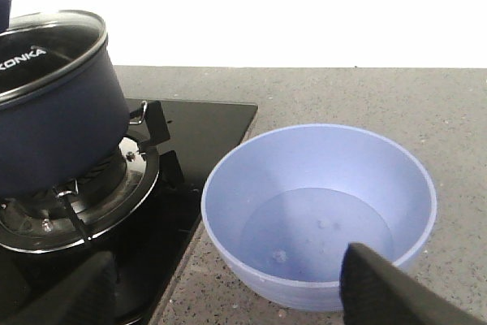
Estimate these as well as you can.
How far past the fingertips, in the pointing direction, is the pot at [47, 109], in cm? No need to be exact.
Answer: 18
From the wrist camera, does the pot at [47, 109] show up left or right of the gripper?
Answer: left
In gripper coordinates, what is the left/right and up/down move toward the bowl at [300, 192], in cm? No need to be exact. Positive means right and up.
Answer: [6, -7]
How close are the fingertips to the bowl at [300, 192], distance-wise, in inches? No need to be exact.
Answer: 9
